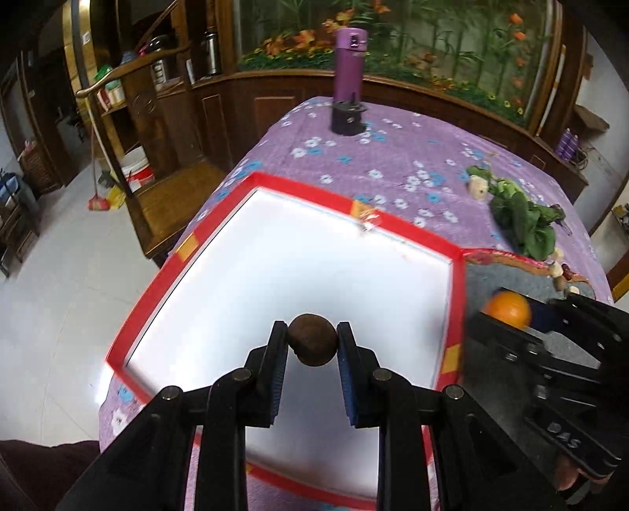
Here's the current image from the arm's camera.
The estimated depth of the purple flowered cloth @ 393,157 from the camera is 14.9 inches.
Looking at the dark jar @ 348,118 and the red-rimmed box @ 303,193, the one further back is the dark jar.
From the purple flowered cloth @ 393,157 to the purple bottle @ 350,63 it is 8.9 inches.
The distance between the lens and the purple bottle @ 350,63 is 14.0 inches.
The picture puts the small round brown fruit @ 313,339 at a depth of 4.3 inches.
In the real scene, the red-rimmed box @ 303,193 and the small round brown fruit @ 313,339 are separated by 7.8 inches, point to point.
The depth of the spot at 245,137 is 50.4 inches.
